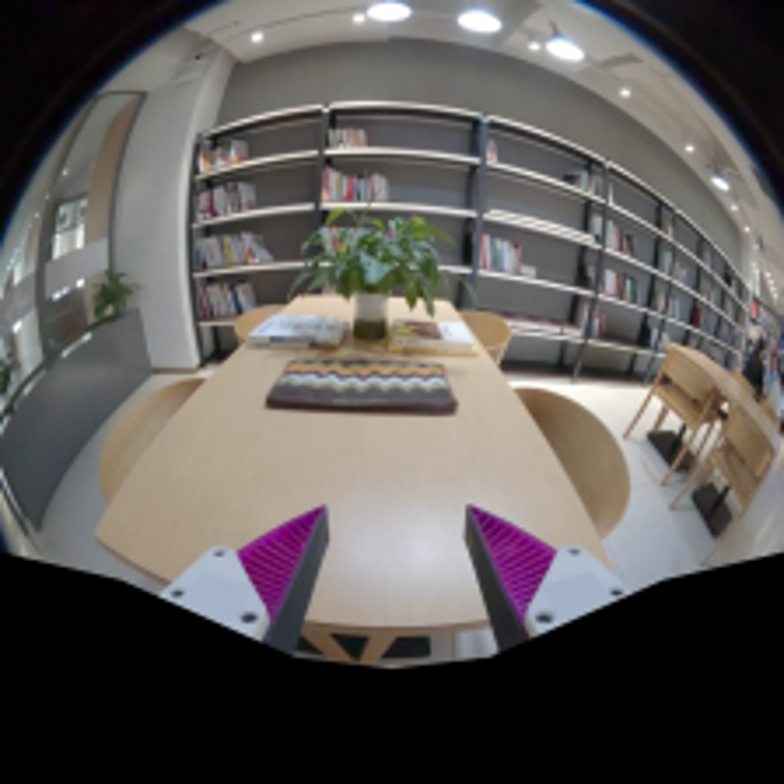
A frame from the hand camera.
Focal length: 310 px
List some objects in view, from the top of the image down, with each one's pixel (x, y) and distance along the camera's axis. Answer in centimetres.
1. green potted plant: [365, 260], 61.3 cm
2. wooden chair: [250, 320], 108.8 cm
3. book: [281, 330], 79.2 cm
4. wooden chair: [495, 334], 115.4 cm
5. book: [407, 334], 78.0 cm
6. book: [393, 386], 58.4 cm
7. wooden chair: [596, 463], 50.2 cm
8. wooden table: [229, 467], 38.8 cm

